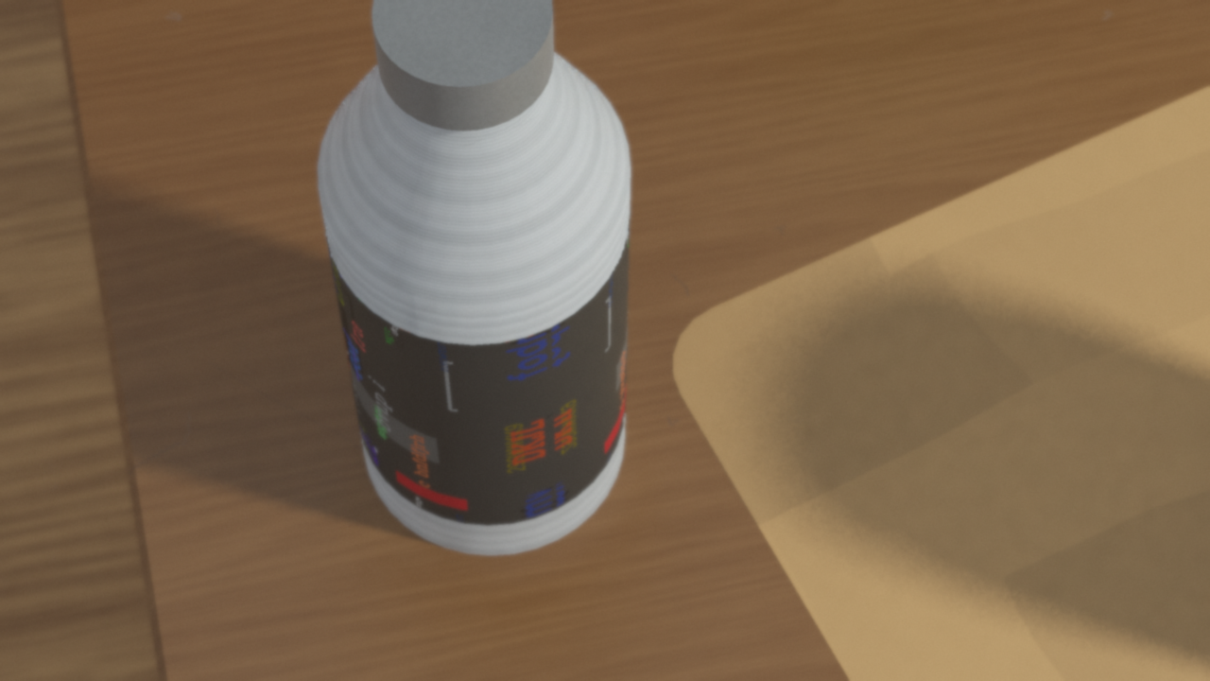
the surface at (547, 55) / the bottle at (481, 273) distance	44mm.
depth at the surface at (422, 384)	491mm.
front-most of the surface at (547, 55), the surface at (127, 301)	The surface at (547, 55).
